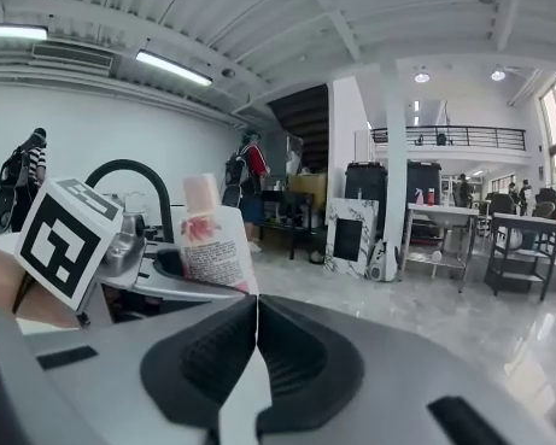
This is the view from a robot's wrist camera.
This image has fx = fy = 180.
Estimate the real-world distance between the spot at pixel (176,206) and the spot at pixel (376,118). Answer in a sentence.
Answer:
A straight line from the spot at pixel (176,206) to the spot at pixel (376,118) would be 7.50 m long.
Which one's further back, the spot at pixel (401,279) or the spot at pixel (176,206)? Answer in a sentence.
Answer:
As for the spot at pixel (401,279) and the spot at pixel (176,206), the farther away is the spot at pixel (176,206).
camera to the spot at pixel (376,118) distance pls
Answer in a sentence.
Answer:
The spot at pixel (376,118) is at a depth of 6.06 m.
So how far away from us is the spot at pixel (265,281) in this picture? Answer in a sentence.
Answer:
Relative to the camera, the spot at pixel (265,281) sits at a depth of 1.80 m.
The spot at pixel (314,247): less than 2 m from camera?
Answer:
No.
